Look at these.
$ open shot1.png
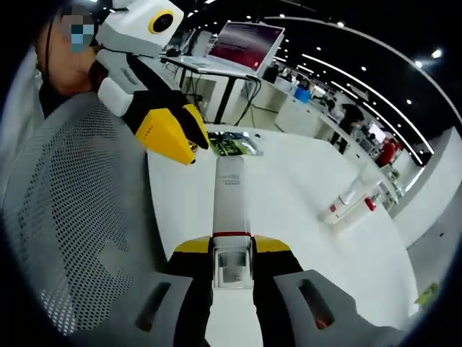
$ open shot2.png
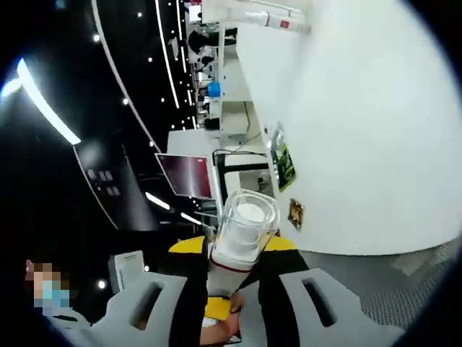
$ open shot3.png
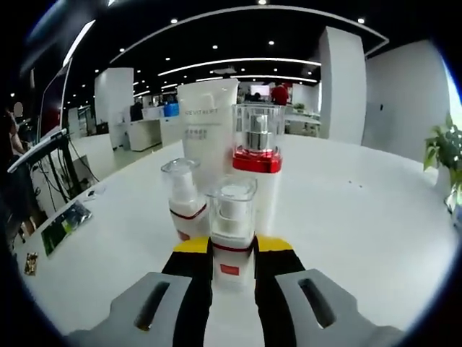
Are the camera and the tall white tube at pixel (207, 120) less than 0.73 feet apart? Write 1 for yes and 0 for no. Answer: 1
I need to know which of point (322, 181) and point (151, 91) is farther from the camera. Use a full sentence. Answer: Measured from the camera, the farther of point (322, 181) and point (151, 91) is point (151, 91).
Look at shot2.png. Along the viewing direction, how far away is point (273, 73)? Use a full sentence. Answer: Looking through the camera, point (273, 73) is about 1.2 feet away.
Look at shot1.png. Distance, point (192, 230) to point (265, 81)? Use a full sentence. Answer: The real-world distance between point (192, 230) and point (265, 81) is approximately 12.2 feet.
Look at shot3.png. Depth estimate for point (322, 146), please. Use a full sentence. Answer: Point (322, 146) is at a depth of 2.1 feet.
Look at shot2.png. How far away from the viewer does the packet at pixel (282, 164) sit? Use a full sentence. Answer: The distance from the camera to the packet at pixel (282, 164) comes out to 1.2 feet.
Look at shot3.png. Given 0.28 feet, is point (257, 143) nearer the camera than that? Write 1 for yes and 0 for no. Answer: 0
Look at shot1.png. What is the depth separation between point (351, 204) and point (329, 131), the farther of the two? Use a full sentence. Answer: Subtracting the depth of point (351, 204) from that of point (329, 131) gives 8.3 feet.
